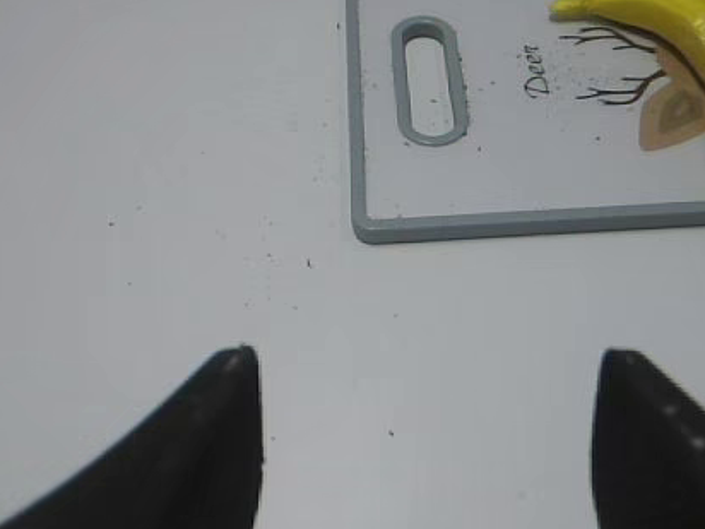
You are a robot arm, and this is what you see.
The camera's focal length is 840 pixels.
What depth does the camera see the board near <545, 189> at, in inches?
16.8 in
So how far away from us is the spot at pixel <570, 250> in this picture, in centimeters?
41.0 cm
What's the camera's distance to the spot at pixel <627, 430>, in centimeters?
10.3 cm
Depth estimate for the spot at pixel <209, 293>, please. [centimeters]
41.1 cm
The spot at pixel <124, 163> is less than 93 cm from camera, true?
yes
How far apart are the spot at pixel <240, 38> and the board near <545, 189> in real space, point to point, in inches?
8.6 in
